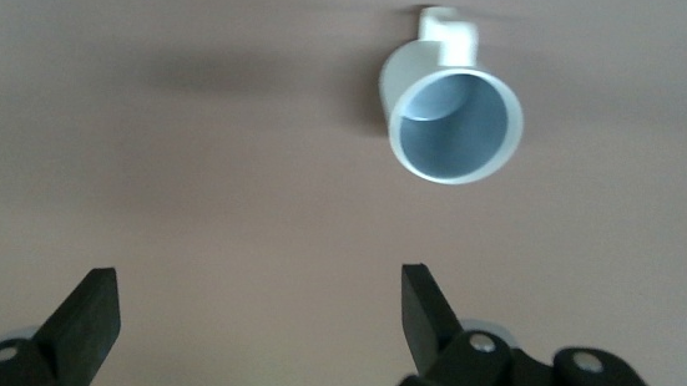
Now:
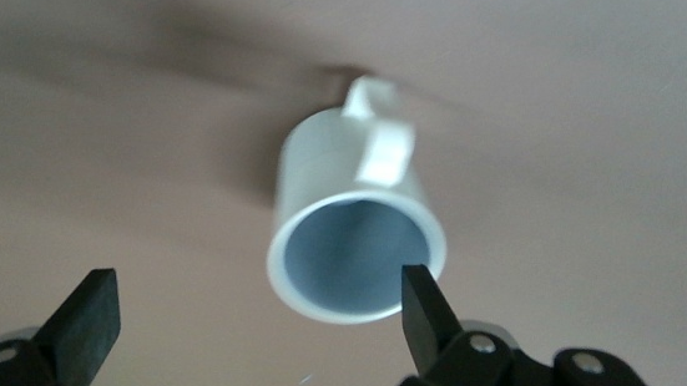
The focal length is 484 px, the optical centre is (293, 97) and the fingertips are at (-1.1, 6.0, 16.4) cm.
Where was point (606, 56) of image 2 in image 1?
out of view
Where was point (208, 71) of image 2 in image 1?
[313, 34]
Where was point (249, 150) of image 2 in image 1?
[355, 89]
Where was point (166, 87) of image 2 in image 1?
[284, 53]
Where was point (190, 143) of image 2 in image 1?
[309, 93]
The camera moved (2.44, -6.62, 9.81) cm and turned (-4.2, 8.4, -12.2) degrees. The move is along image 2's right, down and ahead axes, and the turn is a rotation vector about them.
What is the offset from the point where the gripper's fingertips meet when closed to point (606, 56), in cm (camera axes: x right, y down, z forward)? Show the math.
Match in image 1: out of view, so can't triangulate
Depth ≈ 28.2 cm
Right of the camera ≈ 18.4 cm
Down from the camera ≈ -2.4 cm
Offset = (right, down, depth) - fingertips = (18.4, -2.4, 28.2) - (-1.1, 6.0, 16.4) = (19.5, -8.4, 11.8) cm
Would closing now pinch that exact spot? no
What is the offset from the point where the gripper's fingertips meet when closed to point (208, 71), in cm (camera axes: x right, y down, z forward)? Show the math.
Match in image 1: (313, 34)
Lens distortion: small
With the camera's turn undone = (313, 34) rotated by (4.2, -8.4, 12.2) degrees = (259, -4)
Disparity in y = -4 - 71 = -75 px
Pixels from centre = -4 - 97 = -101 px
Depth = (focal length × move down - pixels from centre × move ahead) / disparity = (484 × (-6.62) - (-101) × 9.81) / (-75) = (-3204.08 - (-990.81)) / (-75) = -2213.27 / (-75) = 29.5 cm
Right of the camera = (x - centre x) × depth / focal length = (208 - 293) × 29.5 / 484 = -5.2 cm
Down from the camera = (y - centre y) × depth / focal length = (71 - 97) × 29.5 / 484 = -1.6 cm
Offset = (right, down, depth) - fingertips = (-5.2, -1.6, 29.5) - (-1.1, 6.0, 16.4) = (-4.1, -7.6, 13.1) cm
Would closing now pinch that exact spot? no
